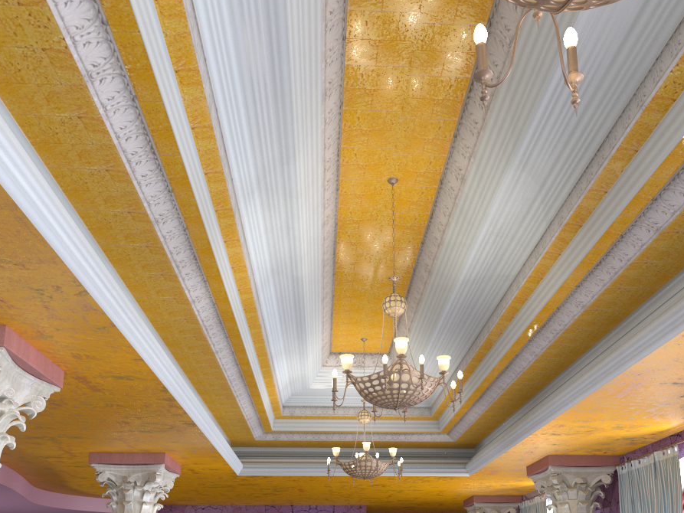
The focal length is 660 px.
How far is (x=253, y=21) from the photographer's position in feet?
13.1

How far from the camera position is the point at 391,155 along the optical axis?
585cm

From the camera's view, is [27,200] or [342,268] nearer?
[27,200]

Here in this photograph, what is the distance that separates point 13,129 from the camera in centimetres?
373

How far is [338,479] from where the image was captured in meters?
11.1

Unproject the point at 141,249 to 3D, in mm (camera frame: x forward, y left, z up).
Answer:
(4844, 1415, 39)

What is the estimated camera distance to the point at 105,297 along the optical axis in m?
4.31

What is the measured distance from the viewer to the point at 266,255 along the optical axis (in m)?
6.22

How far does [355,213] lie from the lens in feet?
21.7

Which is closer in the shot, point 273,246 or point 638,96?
point 638,96

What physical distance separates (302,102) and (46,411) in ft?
14.3

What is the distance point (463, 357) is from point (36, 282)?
18.1 feet

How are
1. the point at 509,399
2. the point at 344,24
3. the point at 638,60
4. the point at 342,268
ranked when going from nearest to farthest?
the point at 638,60, the point at 344,24, the point at 342,268, the point at 509,399

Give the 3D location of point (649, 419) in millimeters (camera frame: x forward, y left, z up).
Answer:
(7062, -3434, -1758)

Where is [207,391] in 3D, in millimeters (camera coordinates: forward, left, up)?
(8062, 1683, -1640)

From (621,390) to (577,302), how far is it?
108cm

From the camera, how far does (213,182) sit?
4.67 meters

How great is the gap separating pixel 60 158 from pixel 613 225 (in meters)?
3.53

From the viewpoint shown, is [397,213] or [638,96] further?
[397,213]

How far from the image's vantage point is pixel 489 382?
8.04m

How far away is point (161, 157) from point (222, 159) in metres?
0.51

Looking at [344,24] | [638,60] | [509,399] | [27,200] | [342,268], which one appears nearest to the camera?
[27,200]

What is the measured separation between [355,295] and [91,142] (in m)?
4.85
